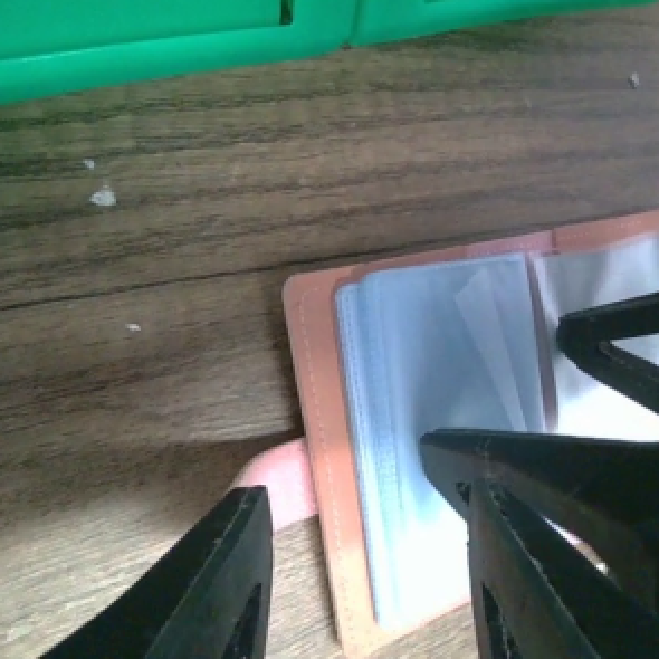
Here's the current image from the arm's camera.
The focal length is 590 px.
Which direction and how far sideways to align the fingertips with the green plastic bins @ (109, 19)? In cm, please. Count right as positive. -5
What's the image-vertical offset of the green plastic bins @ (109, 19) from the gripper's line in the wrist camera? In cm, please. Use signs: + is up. 7
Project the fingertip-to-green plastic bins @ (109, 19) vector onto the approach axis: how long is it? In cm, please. 4
